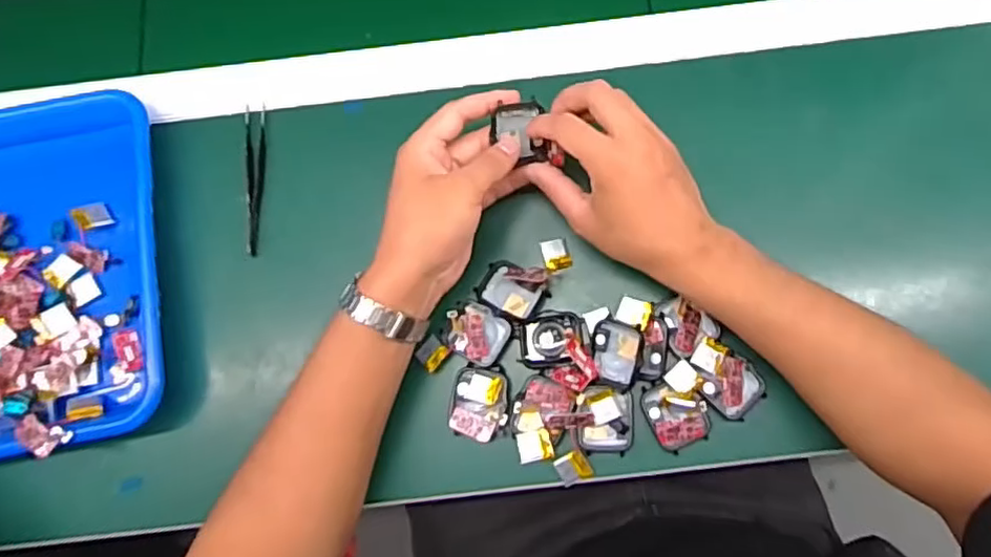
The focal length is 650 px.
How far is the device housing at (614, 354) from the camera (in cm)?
44.3
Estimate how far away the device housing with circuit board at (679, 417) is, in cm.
43.6
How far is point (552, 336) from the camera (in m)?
0.448
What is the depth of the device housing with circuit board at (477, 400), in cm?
44.7
